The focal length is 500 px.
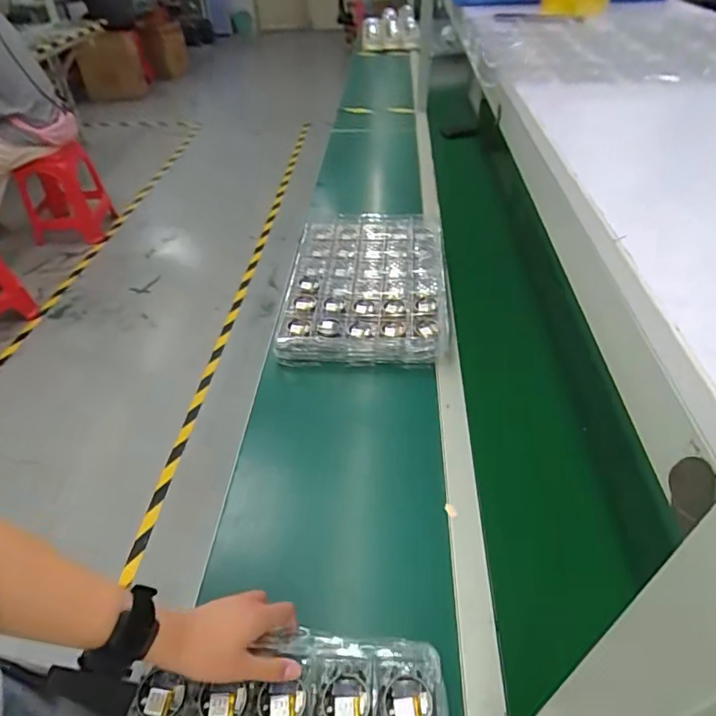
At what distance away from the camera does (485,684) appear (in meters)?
0.52

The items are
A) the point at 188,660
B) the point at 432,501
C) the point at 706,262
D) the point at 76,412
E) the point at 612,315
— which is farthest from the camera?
the point at 76,412

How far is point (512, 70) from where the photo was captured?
0.55 meters

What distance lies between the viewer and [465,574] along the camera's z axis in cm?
61.0

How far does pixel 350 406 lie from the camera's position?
37.21 inches

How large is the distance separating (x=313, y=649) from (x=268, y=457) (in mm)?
608

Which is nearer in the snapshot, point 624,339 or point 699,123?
point 699,123

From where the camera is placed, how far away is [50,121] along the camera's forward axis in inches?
92.48

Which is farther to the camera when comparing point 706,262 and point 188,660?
point 706,262

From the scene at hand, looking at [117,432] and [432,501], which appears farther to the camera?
[117,432]

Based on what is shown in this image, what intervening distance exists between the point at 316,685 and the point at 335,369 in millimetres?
487

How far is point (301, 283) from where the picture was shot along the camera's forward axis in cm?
99.1

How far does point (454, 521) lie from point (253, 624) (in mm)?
280

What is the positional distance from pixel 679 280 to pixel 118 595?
96.5cm

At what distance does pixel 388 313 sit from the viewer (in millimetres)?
912

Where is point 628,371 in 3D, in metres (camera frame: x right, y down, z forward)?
(0.382, 0.018, 0.711)

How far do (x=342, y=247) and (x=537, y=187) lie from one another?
1.874ft

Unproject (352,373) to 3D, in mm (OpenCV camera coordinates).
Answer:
(-10, 27, 873)

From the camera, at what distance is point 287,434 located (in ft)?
3.41

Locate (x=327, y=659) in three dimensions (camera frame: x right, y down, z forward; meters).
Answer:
(-0.030, 0.295, 0.494)

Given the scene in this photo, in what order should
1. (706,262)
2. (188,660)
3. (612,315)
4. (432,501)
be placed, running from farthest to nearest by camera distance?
(432,501)
(706,262)
(612,315)
(188,660)

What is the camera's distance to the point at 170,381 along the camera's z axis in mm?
2233

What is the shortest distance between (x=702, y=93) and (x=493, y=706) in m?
0.67
